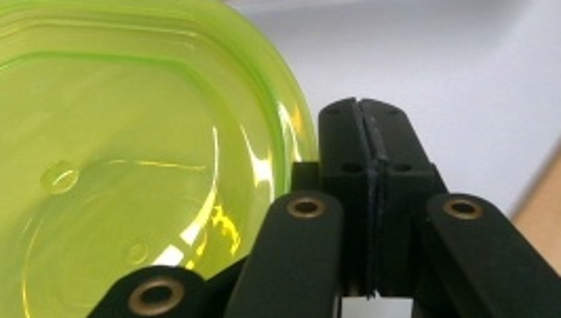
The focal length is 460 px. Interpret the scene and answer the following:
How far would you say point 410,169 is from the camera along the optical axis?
87 mm

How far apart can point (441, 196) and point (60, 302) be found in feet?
0.355

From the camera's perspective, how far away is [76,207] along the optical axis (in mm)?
153

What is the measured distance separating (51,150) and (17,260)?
1.58 inches

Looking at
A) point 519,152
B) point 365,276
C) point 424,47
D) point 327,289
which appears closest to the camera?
point 327,289

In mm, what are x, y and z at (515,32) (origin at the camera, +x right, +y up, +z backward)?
(109, 59, -201)

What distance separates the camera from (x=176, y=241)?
0.148m

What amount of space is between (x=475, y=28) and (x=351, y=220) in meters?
0.155

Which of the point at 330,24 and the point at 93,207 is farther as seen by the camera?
the point at 330,24

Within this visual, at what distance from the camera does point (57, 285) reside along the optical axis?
0.135 metres

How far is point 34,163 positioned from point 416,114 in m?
0.138

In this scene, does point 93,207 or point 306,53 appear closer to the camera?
point 93,207

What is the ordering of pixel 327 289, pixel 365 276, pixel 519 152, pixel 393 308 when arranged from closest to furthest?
pixel 327 289, pixel 365 276, pixel 393 308, pixel 519 152

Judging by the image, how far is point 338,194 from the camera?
87mm

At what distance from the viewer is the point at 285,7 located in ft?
0.666

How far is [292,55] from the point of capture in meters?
0.190

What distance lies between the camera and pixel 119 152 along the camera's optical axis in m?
0.167

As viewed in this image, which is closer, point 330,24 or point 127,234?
point 127,234

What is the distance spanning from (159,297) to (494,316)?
0.145 ft

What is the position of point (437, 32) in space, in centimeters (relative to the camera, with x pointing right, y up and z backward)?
(7.1, 5.7, -19.9)

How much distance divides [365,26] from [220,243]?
4.55 inches

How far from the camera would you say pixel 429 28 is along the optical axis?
0.656 feet

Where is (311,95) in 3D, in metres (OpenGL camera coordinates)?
(0.012, 0.025, -0.181)
